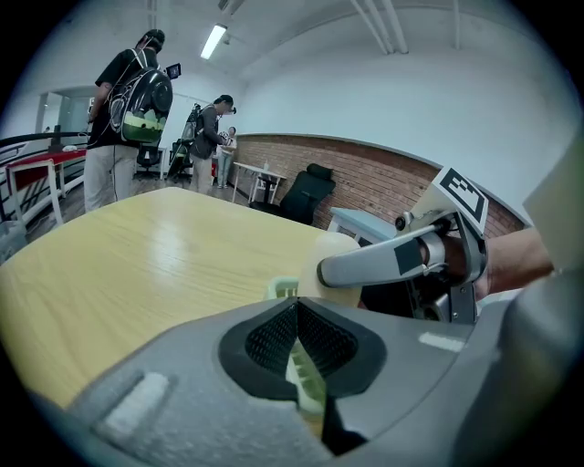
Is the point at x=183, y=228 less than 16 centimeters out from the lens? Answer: no
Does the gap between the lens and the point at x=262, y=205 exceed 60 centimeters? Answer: yes
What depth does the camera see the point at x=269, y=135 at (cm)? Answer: ~245.1 centimeters
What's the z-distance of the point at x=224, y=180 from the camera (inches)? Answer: ~135.1 inches
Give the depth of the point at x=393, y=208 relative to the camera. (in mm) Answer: ~1212 millimeters
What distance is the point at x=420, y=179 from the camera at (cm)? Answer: ~100.3 centimeters
